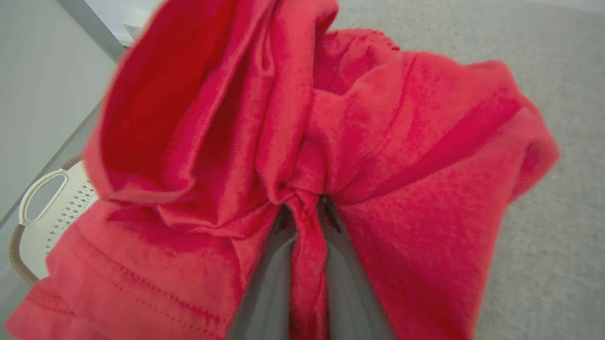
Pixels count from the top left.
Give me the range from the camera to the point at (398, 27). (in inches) The camera sees the point at (398, 27) at a depth of 5.8 in.
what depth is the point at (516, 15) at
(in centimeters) In this image, the depth of the point at (516, 15) is roughly 13.8 cm.
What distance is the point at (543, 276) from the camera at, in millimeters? The camera is separated from the point at (543, 276) by 74 mm.
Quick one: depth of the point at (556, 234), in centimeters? The point at (556, 234) lies at roughly 7.9 cm from the camera.
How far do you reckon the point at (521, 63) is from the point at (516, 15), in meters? Measured in 3D, the distance from the point at (521, 63) to the point at (516, 15) is 0.048 m.
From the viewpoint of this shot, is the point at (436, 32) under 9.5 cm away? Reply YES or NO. NO
